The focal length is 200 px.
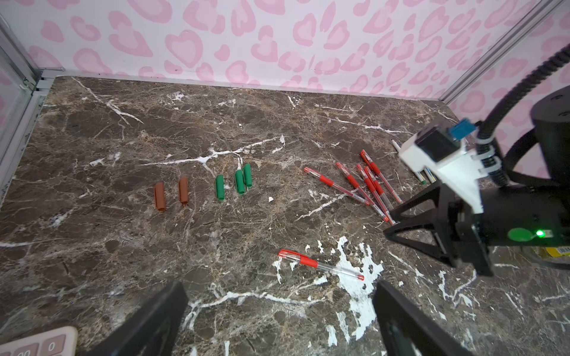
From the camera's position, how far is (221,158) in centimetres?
38.4

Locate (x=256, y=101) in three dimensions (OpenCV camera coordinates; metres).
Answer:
(-0.050, -0.173, 0.486)

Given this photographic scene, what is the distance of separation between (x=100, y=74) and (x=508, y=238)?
0.703 metres

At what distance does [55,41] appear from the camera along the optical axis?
14.67 inches

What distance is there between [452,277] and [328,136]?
14.29 inches

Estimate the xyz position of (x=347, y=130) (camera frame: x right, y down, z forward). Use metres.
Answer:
(0.182, -0.114, 0.517)

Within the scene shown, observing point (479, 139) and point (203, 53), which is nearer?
point (479, 139)

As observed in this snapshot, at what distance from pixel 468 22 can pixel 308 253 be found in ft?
2.362

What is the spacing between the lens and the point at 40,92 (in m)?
0.364

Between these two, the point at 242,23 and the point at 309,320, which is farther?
the point at 242,23

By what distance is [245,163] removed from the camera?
0.392m

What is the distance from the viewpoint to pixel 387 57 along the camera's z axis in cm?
56.9

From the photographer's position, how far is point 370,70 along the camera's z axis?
0.591m

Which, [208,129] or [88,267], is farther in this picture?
[208,129]

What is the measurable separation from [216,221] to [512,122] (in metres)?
0.905

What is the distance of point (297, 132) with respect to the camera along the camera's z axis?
1.539ft

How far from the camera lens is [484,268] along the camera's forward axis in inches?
8.33
